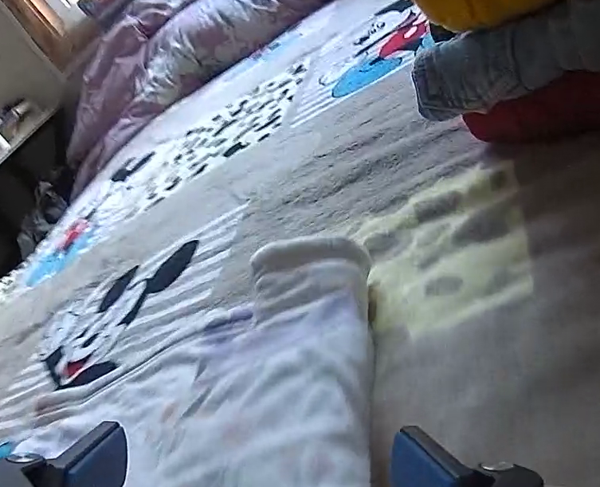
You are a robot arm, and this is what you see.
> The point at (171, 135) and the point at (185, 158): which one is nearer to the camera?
The point at (185, 158)
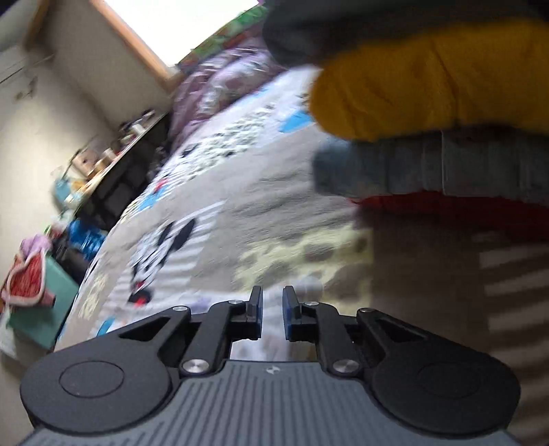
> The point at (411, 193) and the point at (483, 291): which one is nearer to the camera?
The point at (483, 291)
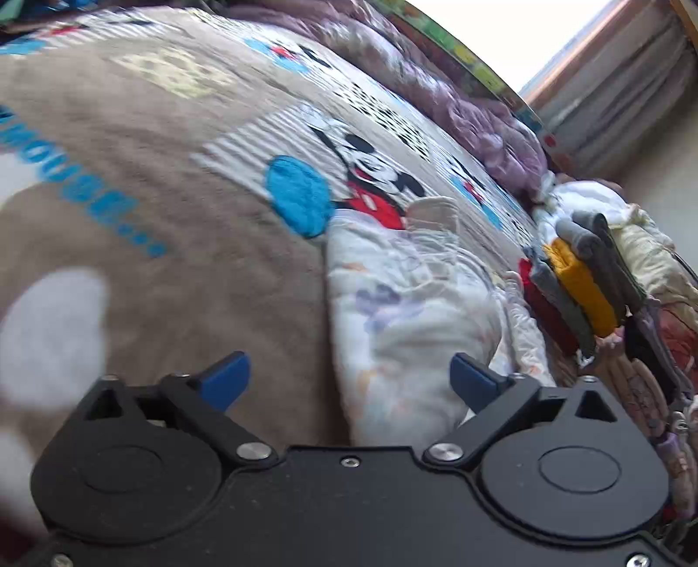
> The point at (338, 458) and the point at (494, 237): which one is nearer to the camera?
The point at (338, 458)
